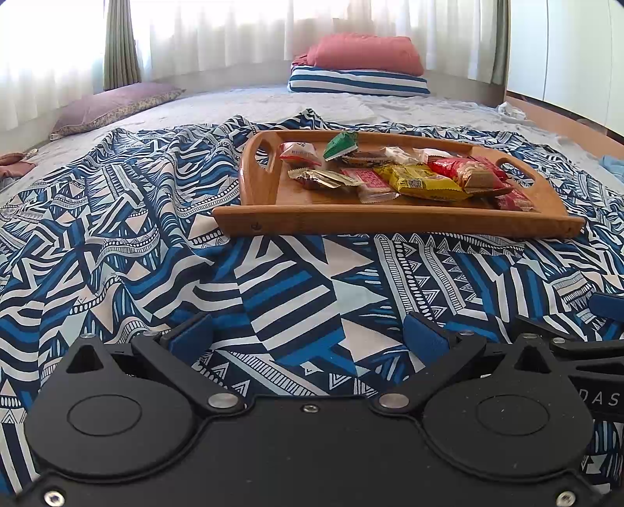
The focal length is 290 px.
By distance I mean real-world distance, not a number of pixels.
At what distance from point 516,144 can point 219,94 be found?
124.6 centimetres

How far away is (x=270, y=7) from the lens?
3.901 ft

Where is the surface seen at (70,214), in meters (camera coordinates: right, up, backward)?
(-0.288, 0.038, -0.260)

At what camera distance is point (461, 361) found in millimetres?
72

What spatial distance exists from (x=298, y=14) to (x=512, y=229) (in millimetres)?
1628

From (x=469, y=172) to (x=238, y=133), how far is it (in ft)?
1.09

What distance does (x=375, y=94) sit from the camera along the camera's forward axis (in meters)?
1.14

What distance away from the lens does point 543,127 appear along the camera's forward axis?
0.98 m

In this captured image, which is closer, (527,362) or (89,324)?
(527,362)

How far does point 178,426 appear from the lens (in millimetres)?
47

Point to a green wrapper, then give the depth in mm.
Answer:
(340, 143), 312 mm

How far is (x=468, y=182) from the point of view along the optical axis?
0.25 m

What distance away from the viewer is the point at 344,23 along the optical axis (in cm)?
126.8

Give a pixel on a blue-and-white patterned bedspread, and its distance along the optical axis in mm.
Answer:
(288, 281), 179 mm

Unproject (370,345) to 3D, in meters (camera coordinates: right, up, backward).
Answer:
(0.030, -0.051, -0.141)

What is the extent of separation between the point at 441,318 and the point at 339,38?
4.728 feet

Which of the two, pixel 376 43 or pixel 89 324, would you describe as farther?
pixel 376 43

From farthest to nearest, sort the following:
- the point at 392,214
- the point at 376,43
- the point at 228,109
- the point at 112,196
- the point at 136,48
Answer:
the point at 136,48 → the point at 376,43 → the point at 228,109 → the point at 112,196 → the point at 392,214

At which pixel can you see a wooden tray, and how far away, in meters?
(390, 224), 0.213 meters

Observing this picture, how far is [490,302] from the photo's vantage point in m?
0.16
